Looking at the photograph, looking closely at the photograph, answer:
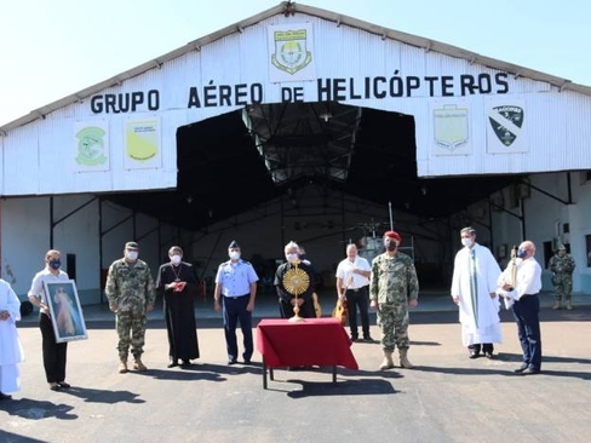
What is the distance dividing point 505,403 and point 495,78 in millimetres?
12418

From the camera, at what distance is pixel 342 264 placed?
435 inches

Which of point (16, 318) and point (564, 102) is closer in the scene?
point (16, 318)

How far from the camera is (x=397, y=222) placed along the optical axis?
38.9 metres

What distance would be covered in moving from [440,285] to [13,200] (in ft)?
75.9

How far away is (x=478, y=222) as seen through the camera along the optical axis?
31.0 m

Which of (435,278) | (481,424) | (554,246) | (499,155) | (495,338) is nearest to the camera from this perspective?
(481,424)

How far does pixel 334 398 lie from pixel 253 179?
23.8 meters

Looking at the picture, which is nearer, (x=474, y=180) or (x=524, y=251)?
(x=524, y=251)

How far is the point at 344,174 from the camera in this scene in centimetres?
3075

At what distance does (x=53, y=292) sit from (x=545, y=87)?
1388cm

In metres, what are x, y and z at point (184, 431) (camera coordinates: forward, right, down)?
(5.80, -0.99, 1.87)

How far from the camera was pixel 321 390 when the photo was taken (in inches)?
289

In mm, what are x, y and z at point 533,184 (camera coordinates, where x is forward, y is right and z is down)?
(23925, 8573, -1332)

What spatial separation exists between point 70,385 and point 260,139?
635 inches

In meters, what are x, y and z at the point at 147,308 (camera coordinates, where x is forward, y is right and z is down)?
(8.93, -2.04, 1.19)

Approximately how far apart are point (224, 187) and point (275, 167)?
256cm

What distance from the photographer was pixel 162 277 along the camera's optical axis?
360 inches

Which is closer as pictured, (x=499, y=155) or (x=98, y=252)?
(x=499, y=155)

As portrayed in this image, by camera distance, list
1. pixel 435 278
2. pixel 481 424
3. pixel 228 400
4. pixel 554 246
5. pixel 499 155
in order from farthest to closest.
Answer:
pixel 435 278, pixel 554 246, pixel 499 155, pixel 228 400, pixel 481 424

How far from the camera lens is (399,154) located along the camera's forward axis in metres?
23.6

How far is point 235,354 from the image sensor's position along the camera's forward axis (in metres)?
9.26

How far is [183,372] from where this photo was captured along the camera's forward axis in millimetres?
8720
